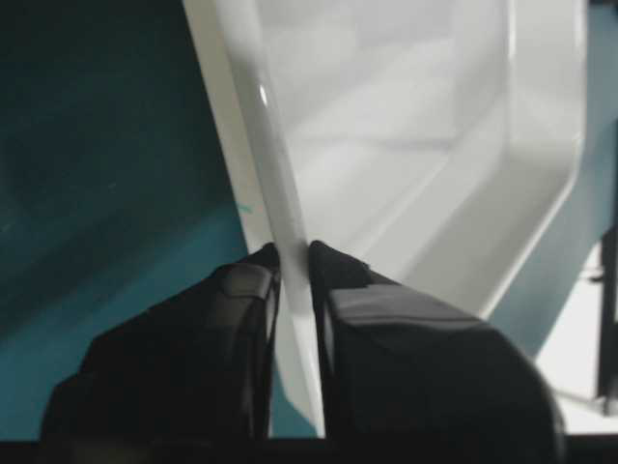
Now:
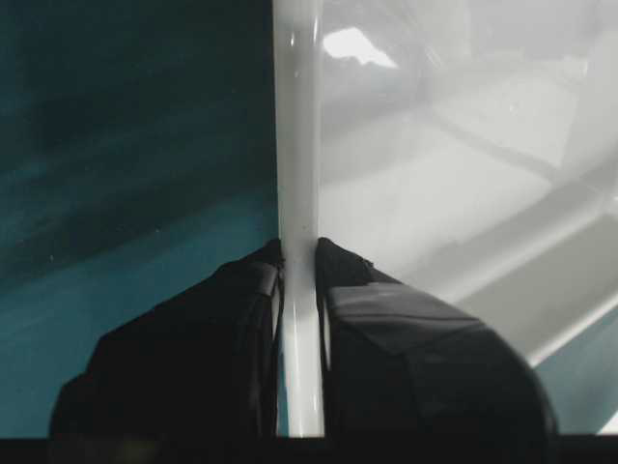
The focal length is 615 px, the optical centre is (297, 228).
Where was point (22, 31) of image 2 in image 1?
out of view
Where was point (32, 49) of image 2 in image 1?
out of view
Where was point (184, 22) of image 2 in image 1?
out of view
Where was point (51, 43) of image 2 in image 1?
out of view
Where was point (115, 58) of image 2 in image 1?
out of view
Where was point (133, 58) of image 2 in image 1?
out of view
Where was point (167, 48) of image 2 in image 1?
out of view
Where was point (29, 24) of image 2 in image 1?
out of view
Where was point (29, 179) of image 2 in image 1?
out of view
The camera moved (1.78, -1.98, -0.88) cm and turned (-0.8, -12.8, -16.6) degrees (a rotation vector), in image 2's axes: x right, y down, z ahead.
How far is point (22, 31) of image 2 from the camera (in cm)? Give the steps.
Match in image 1: out of view, so can't triangulate
Estimated depth ≈ 11.8 cm
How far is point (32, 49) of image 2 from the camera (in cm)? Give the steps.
Match in image 1: out of view, so can't triangulate
Estimated depth ≈ 12.0 cm
